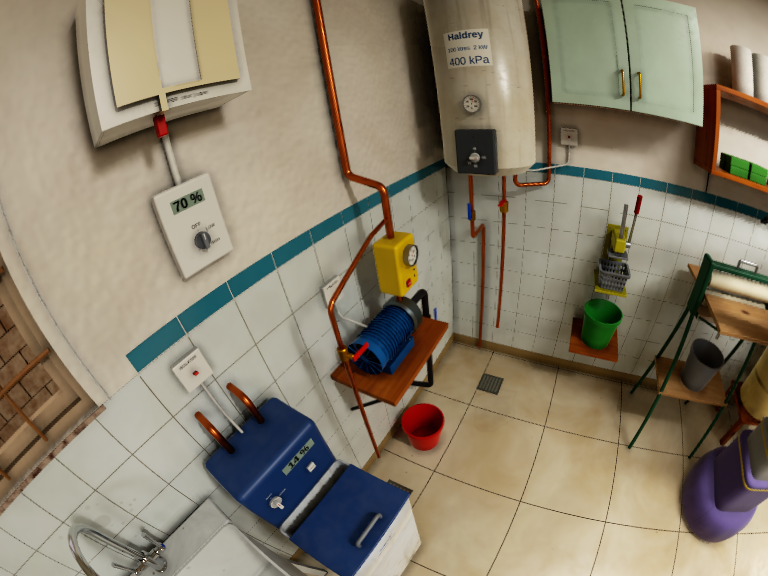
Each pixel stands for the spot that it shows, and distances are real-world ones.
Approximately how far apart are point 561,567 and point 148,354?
1786 mm

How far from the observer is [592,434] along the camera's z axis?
1403 mm

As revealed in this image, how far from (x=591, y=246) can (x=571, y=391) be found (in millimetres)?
959

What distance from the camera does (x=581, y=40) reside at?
2.392 feet

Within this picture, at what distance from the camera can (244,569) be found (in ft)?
2.044

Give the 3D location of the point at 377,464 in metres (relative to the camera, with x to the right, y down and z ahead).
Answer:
(-0.037, 0.991, 1.550)

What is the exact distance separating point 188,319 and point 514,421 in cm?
175.6

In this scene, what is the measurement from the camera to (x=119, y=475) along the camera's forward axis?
1.459ft

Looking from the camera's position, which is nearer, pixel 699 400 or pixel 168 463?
pixel 168 463

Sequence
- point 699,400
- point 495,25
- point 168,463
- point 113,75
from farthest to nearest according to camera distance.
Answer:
point 699,400, point 495,25, point 168,463, point 113,75

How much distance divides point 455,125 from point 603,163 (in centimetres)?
77.6

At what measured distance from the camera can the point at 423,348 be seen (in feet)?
3.768

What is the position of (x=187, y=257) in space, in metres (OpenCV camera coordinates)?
(-0.412, -0.064, 0.558)

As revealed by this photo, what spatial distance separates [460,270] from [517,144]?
101.7 centimetres

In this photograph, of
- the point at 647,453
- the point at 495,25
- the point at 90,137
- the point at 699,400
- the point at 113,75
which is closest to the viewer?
the point at 113,75

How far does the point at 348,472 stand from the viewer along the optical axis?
2.588 ft

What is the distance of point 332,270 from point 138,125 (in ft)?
2.391

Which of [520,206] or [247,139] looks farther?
[520,206]

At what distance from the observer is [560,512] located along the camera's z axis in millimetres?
1090

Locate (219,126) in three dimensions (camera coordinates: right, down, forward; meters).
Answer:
(-0.374, -0.367, 0.571)

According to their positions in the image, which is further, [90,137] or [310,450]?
[310,450]

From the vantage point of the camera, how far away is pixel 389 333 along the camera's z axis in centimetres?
101.1

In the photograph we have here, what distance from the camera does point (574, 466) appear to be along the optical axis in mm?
1279
